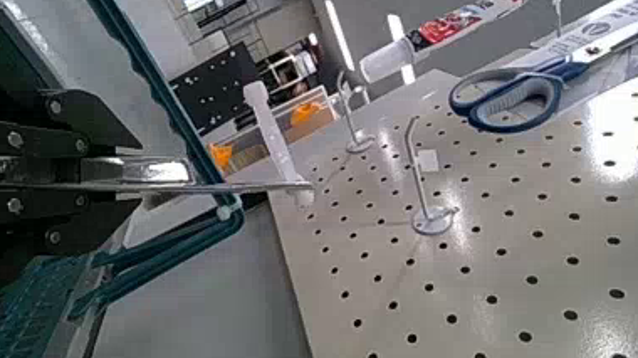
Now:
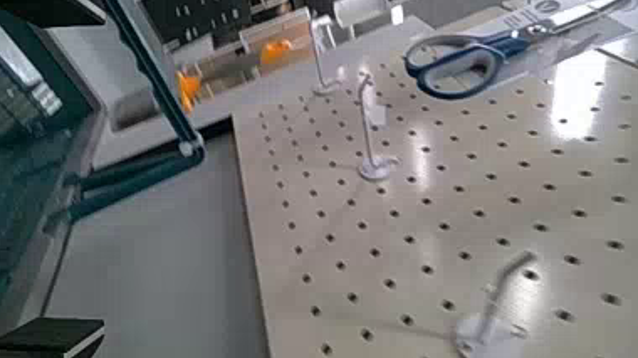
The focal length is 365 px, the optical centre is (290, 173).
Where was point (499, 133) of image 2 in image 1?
[568, 168]
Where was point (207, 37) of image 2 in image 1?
[230, 121]
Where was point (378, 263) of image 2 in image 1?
[458, 331]
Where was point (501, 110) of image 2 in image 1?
[562, 144]
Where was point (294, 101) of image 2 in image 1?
[328, 162]
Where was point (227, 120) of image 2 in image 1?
[260, 191]
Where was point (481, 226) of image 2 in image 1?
[577, 275]
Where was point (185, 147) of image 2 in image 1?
[223, 211]
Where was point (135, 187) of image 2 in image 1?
[170, 260]
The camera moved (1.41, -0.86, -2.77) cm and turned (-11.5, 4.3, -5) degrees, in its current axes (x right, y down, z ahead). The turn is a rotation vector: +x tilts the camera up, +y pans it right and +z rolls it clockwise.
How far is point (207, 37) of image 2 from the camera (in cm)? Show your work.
In image 1: (230, 121)
Lens distortion: small
Without the rotation = (230, 121) rotated by (11.5, -4.3, 5) degrees = (206, 35)
Parallax in y = 35 - 37 = -2 px, too small to triangulate
Depth by eye ≈ 437.7 cm
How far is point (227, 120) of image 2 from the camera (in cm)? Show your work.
In image 1: (260, 191)
Lens distortion: small
Without the rotation = (260, 191) rotated by (11.5, -4.3, 5) degrees = (233, 113)
Parallax in y = 113 - 120 = -7 px, too small to triangulate
Depth by eye ≈ 52.4 cm
